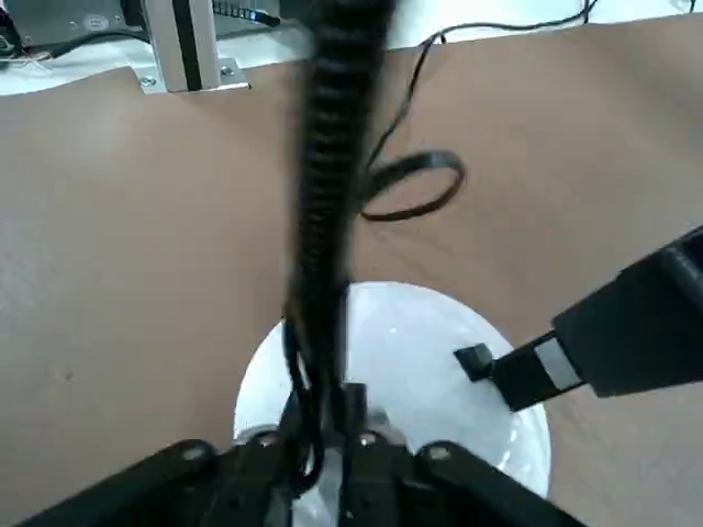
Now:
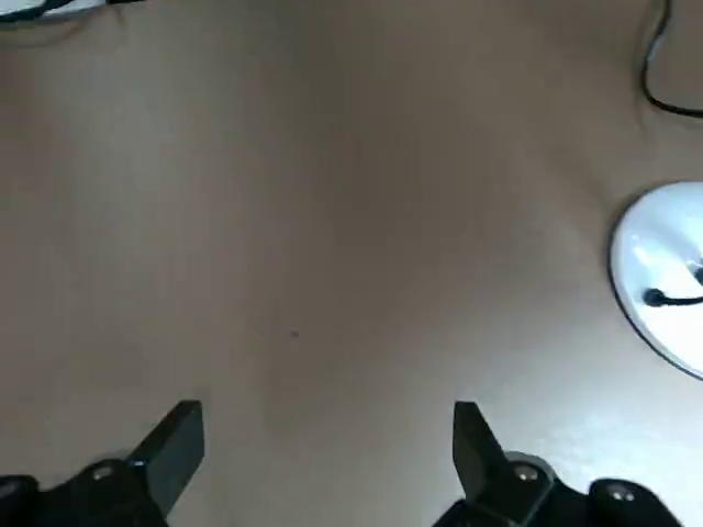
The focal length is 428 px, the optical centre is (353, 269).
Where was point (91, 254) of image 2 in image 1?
out of view
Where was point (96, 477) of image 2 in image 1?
on the gripper
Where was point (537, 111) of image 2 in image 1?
[234, 252]
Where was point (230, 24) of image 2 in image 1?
out of view
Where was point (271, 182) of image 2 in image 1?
out of view
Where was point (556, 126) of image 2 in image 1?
[257, 270]
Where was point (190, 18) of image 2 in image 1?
out of view
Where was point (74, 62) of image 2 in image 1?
out of view
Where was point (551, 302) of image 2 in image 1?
out of view
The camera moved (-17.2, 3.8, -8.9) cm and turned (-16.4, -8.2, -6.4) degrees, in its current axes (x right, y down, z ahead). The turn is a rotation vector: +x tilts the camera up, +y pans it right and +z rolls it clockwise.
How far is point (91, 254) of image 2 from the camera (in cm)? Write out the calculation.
Match in image 1: out of view, so can't triangulate
Depth ≈ 26.6 cm
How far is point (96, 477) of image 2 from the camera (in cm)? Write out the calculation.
Match in image 1: it moves with the camera, so can't triangulate
Depth ≈ 9.4 cm
